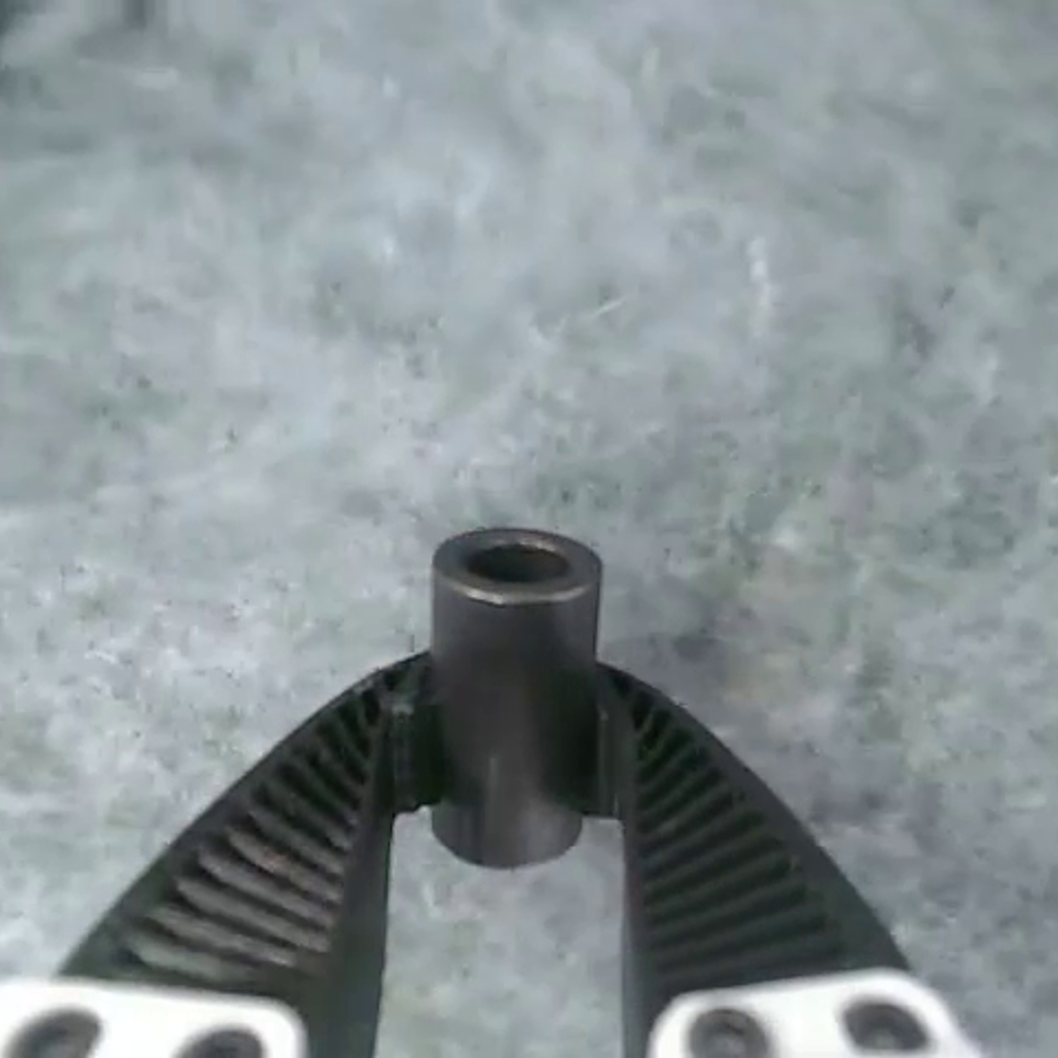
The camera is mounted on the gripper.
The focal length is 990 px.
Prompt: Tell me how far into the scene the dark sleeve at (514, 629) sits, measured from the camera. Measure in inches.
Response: It's roughly 4.1 in from the lens.

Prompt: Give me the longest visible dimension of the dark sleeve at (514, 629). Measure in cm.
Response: Best guess, 3.9 cm.

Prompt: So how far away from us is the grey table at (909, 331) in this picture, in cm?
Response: The grey table at (909, 331) sits about 13.1 cm away.

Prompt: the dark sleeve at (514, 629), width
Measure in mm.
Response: Around 19 mm across.

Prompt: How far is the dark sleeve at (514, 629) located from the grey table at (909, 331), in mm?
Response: I get 68 mm.

